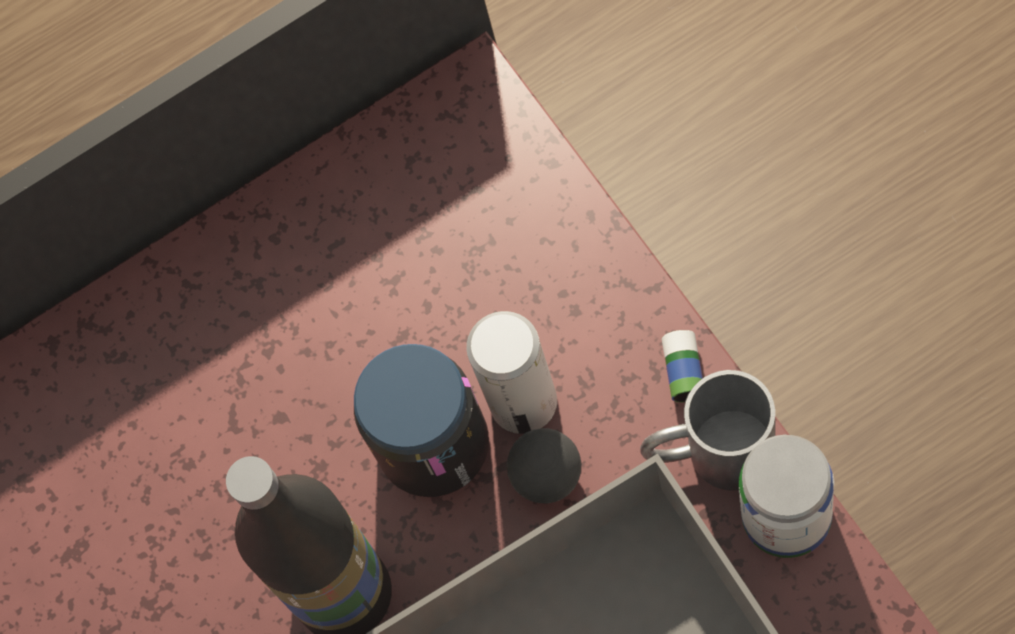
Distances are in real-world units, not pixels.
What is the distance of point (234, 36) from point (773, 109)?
40.29 inches

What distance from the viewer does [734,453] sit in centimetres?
153.2

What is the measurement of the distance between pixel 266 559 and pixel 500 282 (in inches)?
14.51

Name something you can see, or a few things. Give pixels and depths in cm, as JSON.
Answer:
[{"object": "can", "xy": [512, 372], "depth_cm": 152.8}, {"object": "battery", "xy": [681, 363], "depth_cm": 162.8}]

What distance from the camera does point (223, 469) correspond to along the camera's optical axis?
65.82 inches

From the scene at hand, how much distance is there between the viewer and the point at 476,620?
1.60 m

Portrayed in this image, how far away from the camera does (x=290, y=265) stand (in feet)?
5.67

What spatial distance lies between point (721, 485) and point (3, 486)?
56.7 centimetres

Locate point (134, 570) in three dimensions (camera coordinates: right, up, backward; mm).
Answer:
(-289, -196, -1651)

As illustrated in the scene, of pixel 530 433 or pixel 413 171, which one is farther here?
pixel 413 171

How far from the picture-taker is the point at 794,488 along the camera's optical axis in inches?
59.04

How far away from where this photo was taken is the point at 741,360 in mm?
2403

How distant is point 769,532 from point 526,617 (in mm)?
199

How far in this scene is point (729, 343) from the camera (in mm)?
2412

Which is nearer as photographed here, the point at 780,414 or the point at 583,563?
the point at 583,563

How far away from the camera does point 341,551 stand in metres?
1.45

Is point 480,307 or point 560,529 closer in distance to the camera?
point 560,529

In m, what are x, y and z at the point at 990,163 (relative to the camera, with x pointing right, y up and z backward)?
(0.555, 0.176, -2.451)
